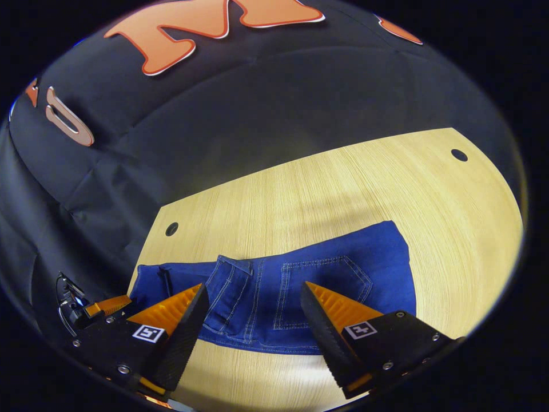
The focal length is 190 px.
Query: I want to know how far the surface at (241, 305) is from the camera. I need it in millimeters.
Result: 221
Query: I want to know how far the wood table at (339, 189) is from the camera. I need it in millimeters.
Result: 376
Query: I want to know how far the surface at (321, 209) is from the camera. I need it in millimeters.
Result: 361
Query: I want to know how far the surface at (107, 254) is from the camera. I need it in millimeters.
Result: 544
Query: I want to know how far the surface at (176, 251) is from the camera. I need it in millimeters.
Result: 437
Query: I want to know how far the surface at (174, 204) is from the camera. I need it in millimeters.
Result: 617
